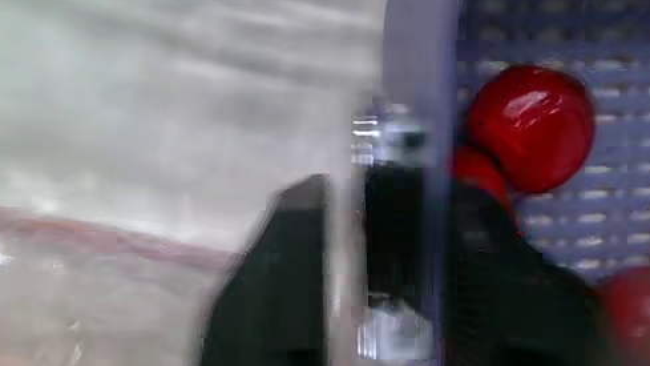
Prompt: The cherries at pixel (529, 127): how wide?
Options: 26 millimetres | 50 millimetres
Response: 26 millimetres

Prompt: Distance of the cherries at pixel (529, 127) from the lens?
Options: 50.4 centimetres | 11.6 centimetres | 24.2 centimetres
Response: 11.6 centimetres

